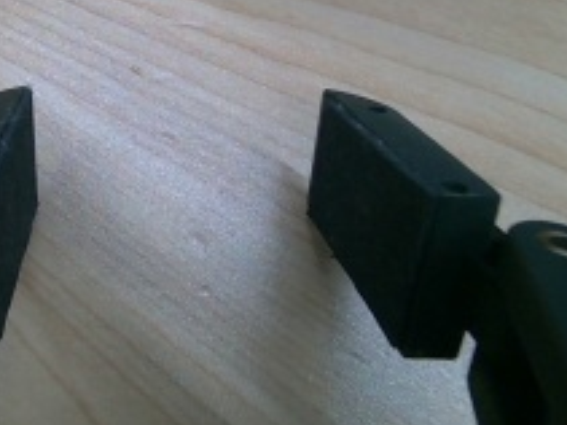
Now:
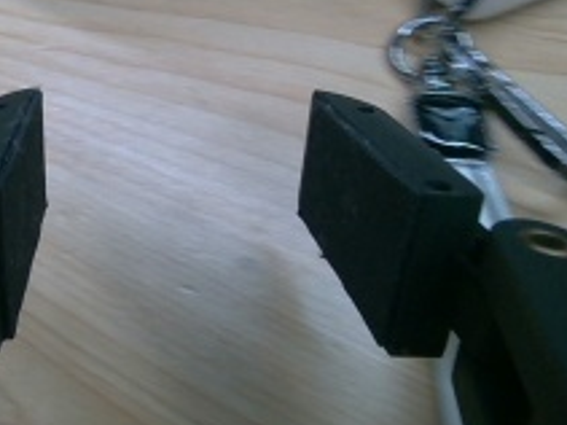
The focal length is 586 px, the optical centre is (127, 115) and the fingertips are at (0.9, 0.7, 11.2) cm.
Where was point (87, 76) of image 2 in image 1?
[224, 66]
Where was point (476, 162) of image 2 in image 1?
out of view
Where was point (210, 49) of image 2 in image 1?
[377, 56]
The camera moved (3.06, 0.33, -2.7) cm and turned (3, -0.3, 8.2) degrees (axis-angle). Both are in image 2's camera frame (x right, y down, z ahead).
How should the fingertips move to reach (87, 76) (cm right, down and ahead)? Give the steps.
Match in image 1: (224, 66)
Lens distortion: small
Corrected for the turn = (224, 66) rotated by (-3, 0.3, -8.2) degrees = (221, 83)
Parallax in x = 221 - 87 = 134 px
Pixels from centre = 221 - 127 = 94 px
Depth = (focal length * move right - pixels from centre * move ahead) / parallax = (586 * 3.06 - 94 * (-2.7)) / 134 = (1793.16 - (-253.8)) / 134 = 2046.96 / 134 = 15.3 cm
Right of the camera = (x - centre x) * depth / focal length = (87 - 127) * 15.3 / 586 = -1.0 cm
Down from the camera = (y - centre y) * depth / focal length = (76 - 115) * 15.3 / 586 = -1.0 cm
From the fingertips = (right, down, depth) - fingertips = (-1.0, -1.0, 15.3) - (0.9, 0.7, 11.2) = (-1.9, -1.7, 4.1) cm
Between the fingers? no
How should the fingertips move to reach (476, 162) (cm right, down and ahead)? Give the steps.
Match in image 1: out of view, so can't triangulate
Depth ~ 12.2 cm
Right of the camera = (x - centre x) * depth / focal length = (476 - 127) * 12.2 / 586 = 7.3 cm
Down from the camera = (y - centre y) * depth / focal length = (162 - 115) * 12.2 / 586 = 1.0 cm
From the fingertips = (right, down, depth) - fingertips = (7.3, 1.0, 12.2) - (0.9, 0.7, 11.2) = (6.4, 0.3, 1.0) cm
Between the fingers? no
